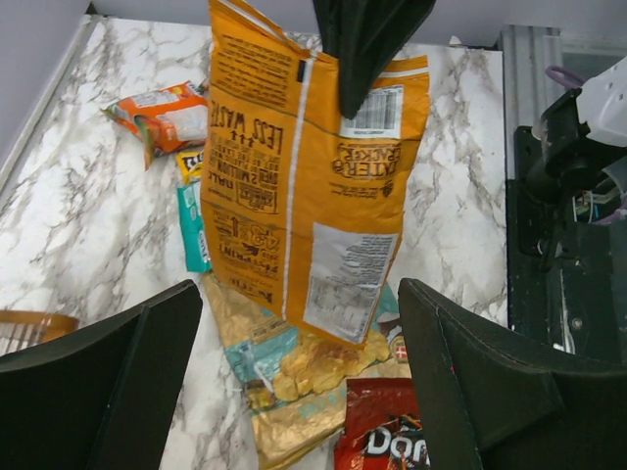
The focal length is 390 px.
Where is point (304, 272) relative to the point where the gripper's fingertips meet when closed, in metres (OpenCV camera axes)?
(-0.003, 0.007, 0.158)

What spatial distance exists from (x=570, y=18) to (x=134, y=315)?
0.772 m

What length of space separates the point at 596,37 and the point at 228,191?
68.2 centimetres

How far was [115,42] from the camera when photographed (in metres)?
0.661

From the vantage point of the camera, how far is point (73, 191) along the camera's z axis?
0.552 meters

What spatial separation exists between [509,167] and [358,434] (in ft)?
1.337

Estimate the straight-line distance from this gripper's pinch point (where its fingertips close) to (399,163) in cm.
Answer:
12.6

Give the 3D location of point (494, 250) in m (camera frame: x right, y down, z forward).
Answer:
(0.230, 0.013, 0.496)

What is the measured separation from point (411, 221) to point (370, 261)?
25.8cm

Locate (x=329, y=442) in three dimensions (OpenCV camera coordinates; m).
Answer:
(0.014, 0.220, 0.416)

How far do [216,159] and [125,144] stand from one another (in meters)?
0.379

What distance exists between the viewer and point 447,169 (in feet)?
1.780

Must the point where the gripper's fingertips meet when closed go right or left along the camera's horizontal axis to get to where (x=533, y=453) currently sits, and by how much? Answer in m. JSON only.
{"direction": "right", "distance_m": 0.043}

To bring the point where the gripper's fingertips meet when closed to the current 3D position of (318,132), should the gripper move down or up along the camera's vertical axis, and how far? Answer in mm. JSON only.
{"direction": "up", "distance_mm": 84}

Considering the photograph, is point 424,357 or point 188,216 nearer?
point 424,357

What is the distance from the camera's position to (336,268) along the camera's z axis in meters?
0.290

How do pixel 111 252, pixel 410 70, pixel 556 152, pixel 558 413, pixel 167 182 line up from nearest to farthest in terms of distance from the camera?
pixel 558 413, pixel 410 70, pixel 556 152, pixel 111 252, pixel 167 182

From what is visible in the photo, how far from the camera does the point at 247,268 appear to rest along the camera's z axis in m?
0.334

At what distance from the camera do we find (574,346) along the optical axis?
0.445 meters

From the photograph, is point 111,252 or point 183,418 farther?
point 111,252

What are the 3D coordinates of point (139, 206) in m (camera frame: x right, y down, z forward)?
(-0.250, -0.048, 0.538)

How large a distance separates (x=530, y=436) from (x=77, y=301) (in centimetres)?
55.0

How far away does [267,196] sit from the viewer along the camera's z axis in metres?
0.275

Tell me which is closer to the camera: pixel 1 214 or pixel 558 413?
pixel 558 413

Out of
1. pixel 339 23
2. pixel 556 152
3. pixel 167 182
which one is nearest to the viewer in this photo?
pixel 339 23

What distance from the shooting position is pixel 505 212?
515 mm

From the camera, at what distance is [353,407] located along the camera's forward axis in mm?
372
